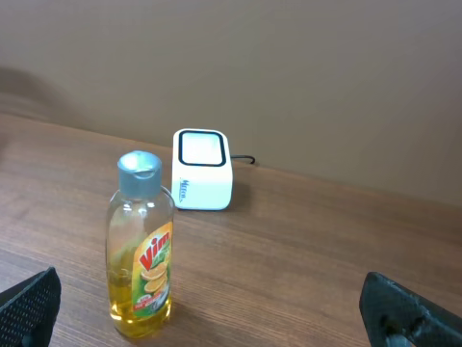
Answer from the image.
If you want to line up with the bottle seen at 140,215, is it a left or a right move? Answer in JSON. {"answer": "left"}
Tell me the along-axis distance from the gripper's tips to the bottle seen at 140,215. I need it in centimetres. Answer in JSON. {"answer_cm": 12.3}
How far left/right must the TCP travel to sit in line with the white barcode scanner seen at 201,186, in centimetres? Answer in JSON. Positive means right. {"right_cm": -1.5}
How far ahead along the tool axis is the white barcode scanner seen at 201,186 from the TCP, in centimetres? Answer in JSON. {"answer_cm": 33.4}
